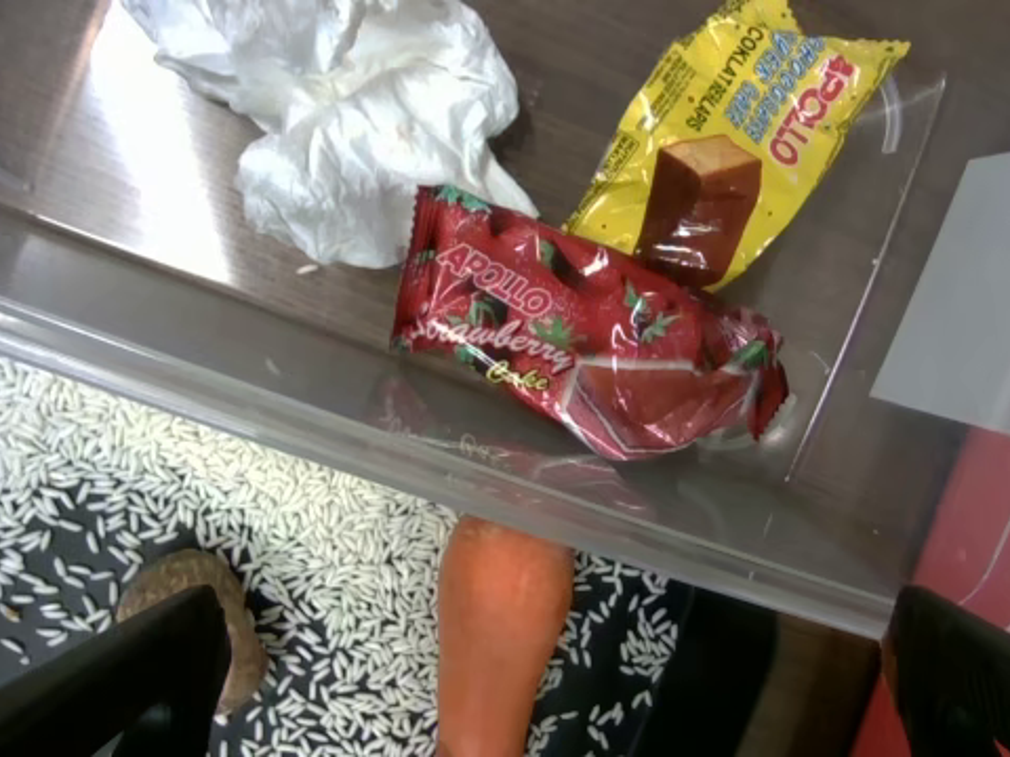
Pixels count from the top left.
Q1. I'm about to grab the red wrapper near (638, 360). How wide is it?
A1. 4.9cm

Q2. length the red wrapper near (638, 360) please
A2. 10.7cm

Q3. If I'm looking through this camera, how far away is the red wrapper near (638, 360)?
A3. 18.6cm

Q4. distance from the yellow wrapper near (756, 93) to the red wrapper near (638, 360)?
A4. 8.0cm

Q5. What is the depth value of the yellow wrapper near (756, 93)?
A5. 18.6cm

